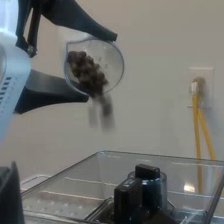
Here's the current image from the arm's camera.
Find the depth of the socket at (200, 87).
a: 101.2 centimeters
b: 144.5 centimeters
c: 206.4 centimeters
d: 294.8 centimeters
-> a
Along the viewing direction, how far away is the surface at (145, 206)?
a: 19.7 centimeters
b: 28.5 centimeters
c: 13.5 centimeters
d: 41.3 centimeters
-> b
Is the surface at (35, 210) more distant from the camera than 10 centimeters?
a: No
b: Yes
-> b
Could you estimate how far the surface at (81, 162) is from the camera?
a: 33.8 centimeters
b: 49.2 centimeters
c: 15.9 centimeters
d: 23.2 centimeters
-> a
Work out which of the surface at (49, 170) and the surface at (58, 198) is closer to the camera.
a: the surface at (58, 198)
b: the surface at (49, 170)
-> a
